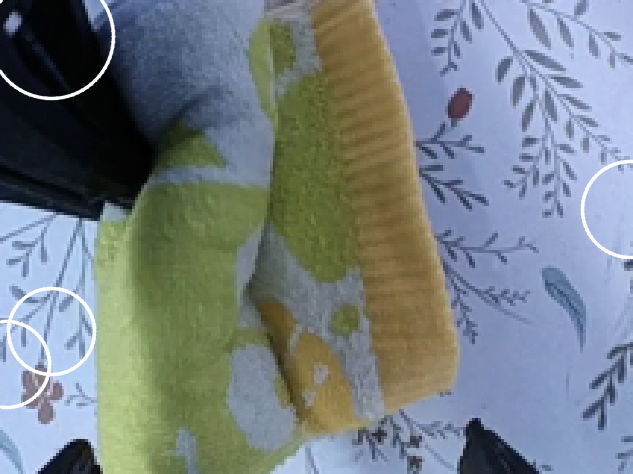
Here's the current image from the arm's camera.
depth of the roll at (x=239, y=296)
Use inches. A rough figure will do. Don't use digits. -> Five inches
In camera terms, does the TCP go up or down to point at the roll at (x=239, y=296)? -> Up
